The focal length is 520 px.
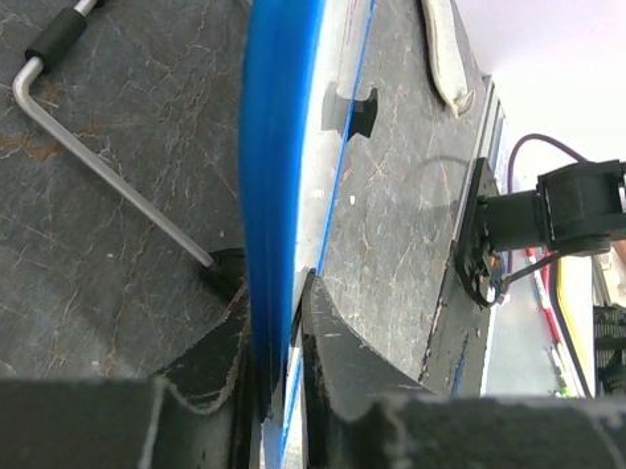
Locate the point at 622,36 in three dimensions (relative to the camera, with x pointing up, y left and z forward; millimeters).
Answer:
(269, -419, 710)

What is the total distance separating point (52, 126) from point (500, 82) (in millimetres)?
760

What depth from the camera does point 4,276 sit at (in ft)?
0.519

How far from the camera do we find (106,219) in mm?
192

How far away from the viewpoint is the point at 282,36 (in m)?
0.063

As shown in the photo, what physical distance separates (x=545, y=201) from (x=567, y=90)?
34.9cm

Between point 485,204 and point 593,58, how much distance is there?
0.344 meters

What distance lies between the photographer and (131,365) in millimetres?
193

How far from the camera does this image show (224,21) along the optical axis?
269 millimetres

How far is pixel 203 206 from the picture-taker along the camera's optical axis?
0.237 meters

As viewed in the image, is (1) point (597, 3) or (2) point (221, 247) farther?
(1) point (597, 3)

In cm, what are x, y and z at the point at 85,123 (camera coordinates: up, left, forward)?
(4.2, 8.6, 19.0)

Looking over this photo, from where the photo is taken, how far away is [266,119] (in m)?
0.068

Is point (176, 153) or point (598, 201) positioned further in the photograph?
point (598, 201)

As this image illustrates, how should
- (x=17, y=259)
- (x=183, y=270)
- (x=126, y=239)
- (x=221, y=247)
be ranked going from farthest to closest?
(x=221, y=247), (x=183, y=270), (x=126, y=239), (x=17, y=259)

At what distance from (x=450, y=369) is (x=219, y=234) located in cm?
29.9

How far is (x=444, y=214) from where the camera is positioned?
51.4 centimetres
